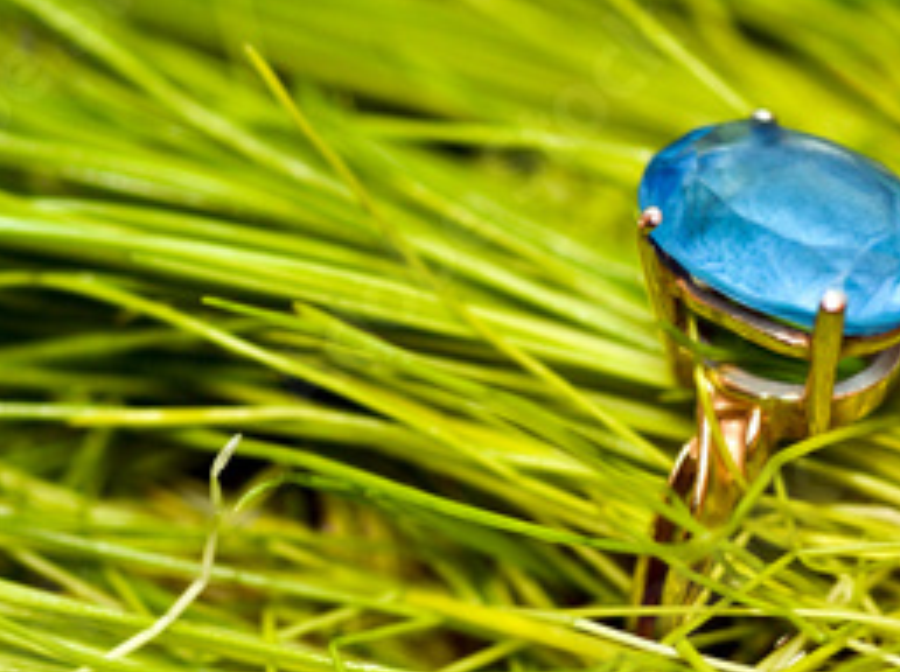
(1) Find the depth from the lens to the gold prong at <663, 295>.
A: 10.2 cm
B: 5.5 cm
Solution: A
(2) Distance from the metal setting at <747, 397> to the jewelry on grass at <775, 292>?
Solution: 0.6 cm
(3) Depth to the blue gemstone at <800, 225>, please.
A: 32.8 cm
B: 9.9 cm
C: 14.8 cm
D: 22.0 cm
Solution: B
